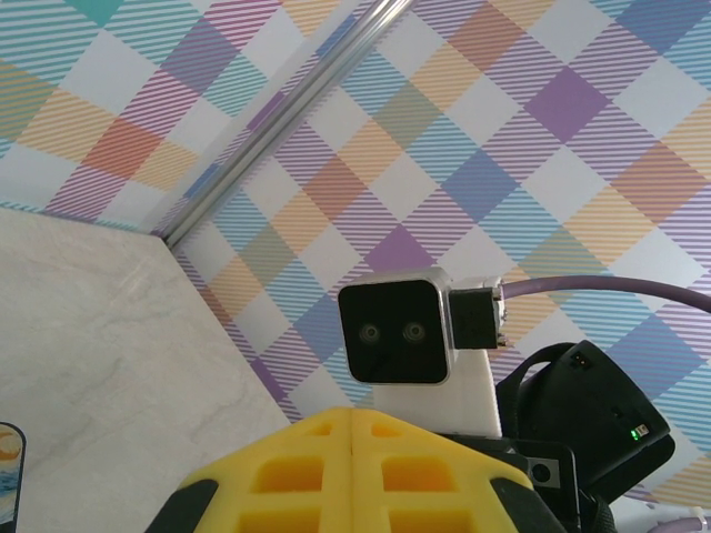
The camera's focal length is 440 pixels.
I need the actual distance from pixel [86, 205] to pixel [520, 97], not the on-screen one. About 70.0 centimetres
Q: distance between pixel [602, 50] and pixel [209, 200]? About 70.1 centimetres
Can you tell how far pixel [86, 205] is from the camera? About 66.8 centimetres
From this vantage point, how far off is pixel [409, 183]? About 73.7 centimetres
does pixel [602, 50] exceed 100 centimetres in distance from the camera
Return a boolean. False
Depth reading at pixel [403, 315]? About 16.2 centimetres
